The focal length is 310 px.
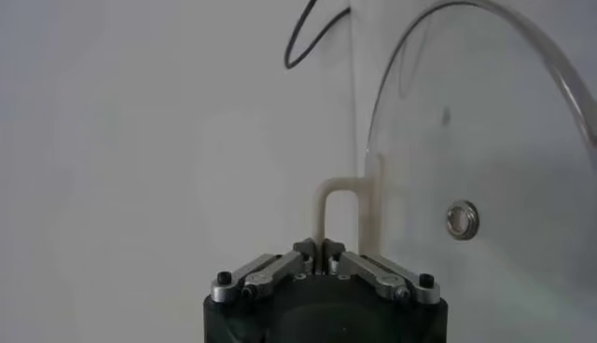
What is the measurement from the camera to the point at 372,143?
1.331 ft

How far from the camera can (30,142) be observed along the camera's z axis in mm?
455

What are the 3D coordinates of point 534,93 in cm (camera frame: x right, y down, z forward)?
(11.2, -3.8, 14.4)

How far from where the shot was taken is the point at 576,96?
12.6 centimetres

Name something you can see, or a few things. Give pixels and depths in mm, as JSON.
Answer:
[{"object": "lid", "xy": [485, 141], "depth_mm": 180}]

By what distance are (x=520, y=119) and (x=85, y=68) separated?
543mm

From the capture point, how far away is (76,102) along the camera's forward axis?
457mm

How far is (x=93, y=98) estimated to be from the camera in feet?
1.509

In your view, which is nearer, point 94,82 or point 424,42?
point 424,42

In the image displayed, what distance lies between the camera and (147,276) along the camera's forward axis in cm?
49.1

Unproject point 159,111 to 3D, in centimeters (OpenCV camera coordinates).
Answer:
(-21.9, -9.5, 47.4)

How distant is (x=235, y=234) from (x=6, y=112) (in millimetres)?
382

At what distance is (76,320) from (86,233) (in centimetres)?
14.1

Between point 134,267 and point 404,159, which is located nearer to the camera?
point 404,159

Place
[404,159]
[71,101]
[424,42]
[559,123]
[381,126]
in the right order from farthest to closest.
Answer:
[71,101] → [381,126] → [404,159] → [424,42] → [559,123]

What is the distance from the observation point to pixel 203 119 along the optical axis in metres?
0.484

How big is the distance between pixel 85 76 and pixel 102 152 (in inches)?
4.51

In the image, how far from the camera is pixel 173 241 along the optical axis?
0.492 m
